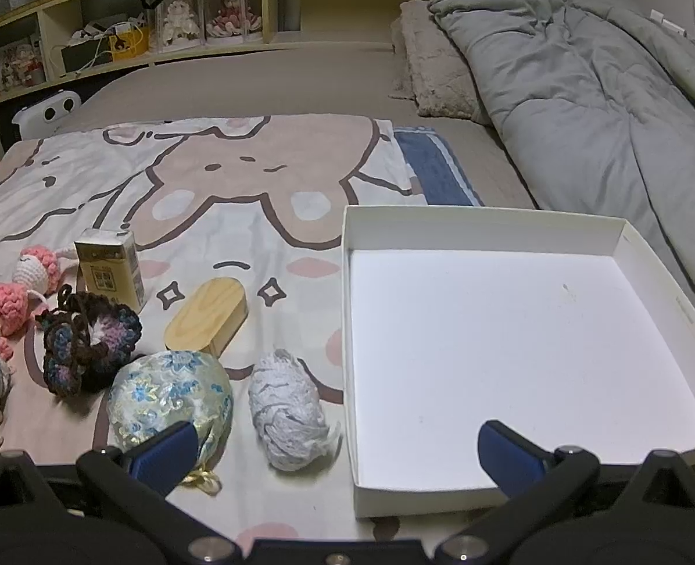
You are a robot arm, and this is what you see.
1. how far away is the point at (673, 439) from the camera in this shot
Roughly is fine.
Estimated at 26 cm.
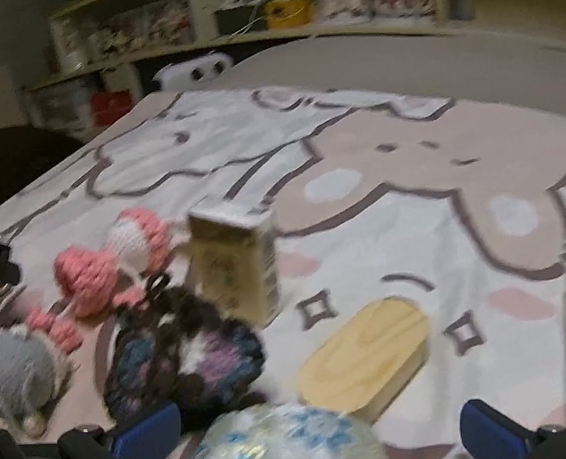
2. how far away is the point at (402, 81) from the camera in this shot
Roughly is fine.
Estimated at 70 cm.
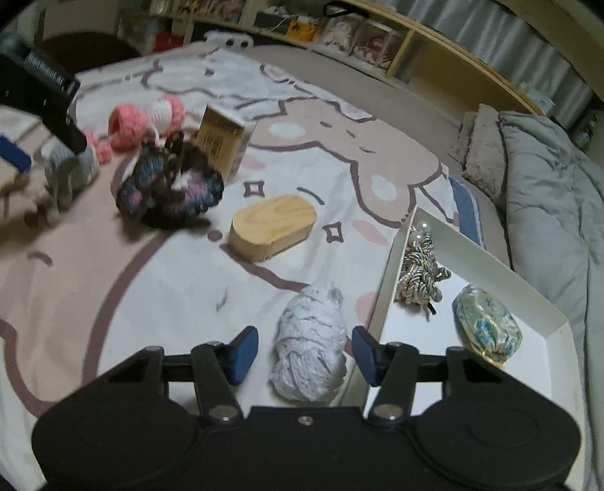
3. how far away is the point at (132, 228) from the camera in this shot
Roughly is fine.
Estimated at 20 cm.
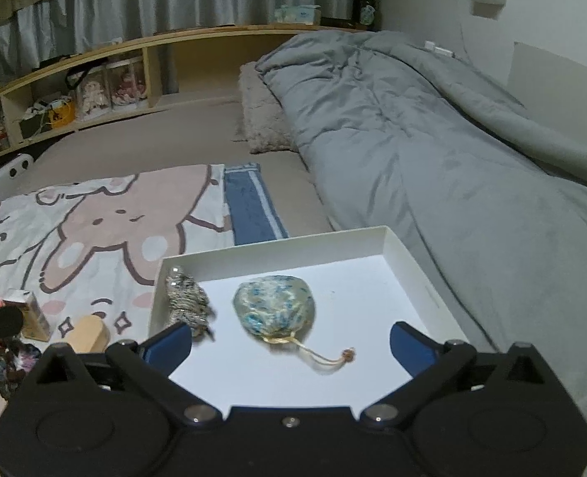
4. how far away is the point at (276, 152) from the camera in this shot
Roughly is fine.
Estimated at 81 cm.
